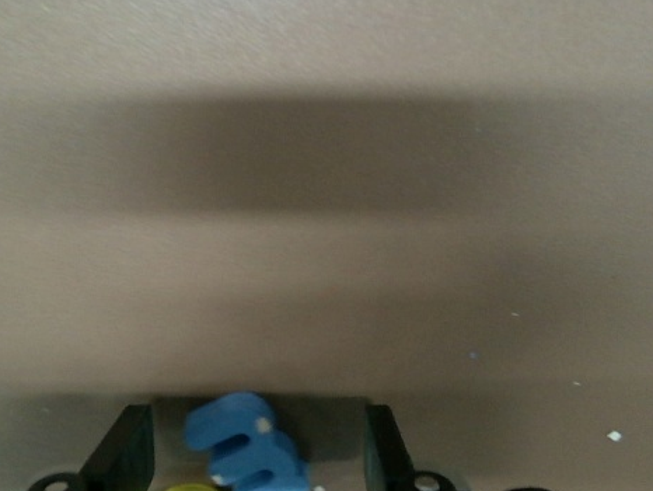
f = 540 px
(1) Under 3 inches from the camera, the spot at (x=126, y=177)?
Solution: No.
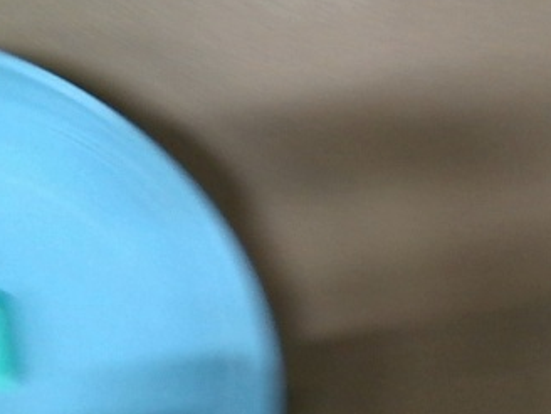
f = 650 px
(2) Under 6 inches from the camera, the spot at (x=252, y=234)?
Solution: No.
